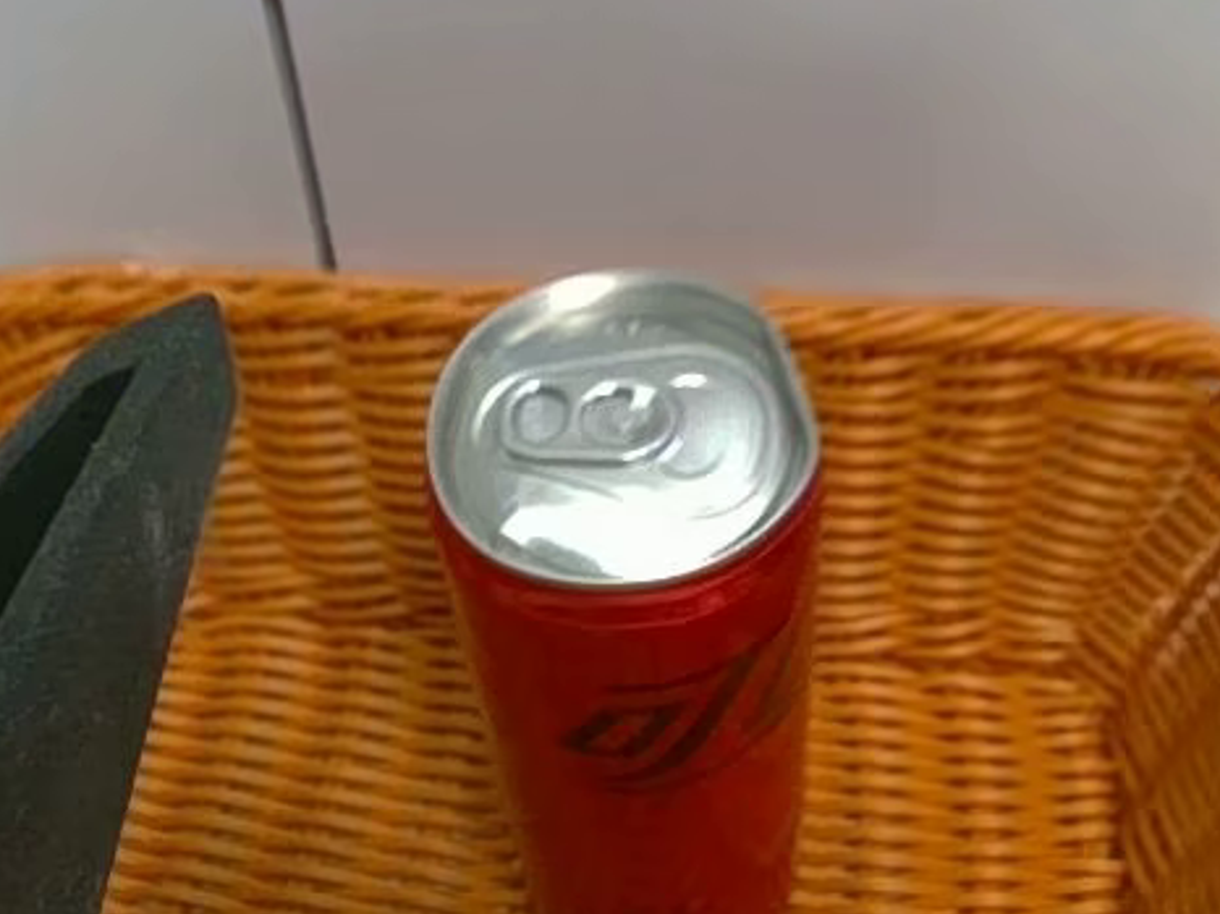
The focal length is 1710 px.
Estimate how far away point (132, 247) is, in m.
0.36
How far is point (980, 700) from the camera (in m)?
0.38
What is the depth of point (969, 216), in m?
0.34
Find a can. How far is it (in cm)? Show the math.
Pixel: (629, 650)
Endpoints: (467, 628), (805, 628)
Span in pixels = 805 - 467 = 338 px
True span ≈ 4.8 cm
Depth = focal length * true span / span in pixels = 1710 * 4.8 / 338 = 24.3 cm
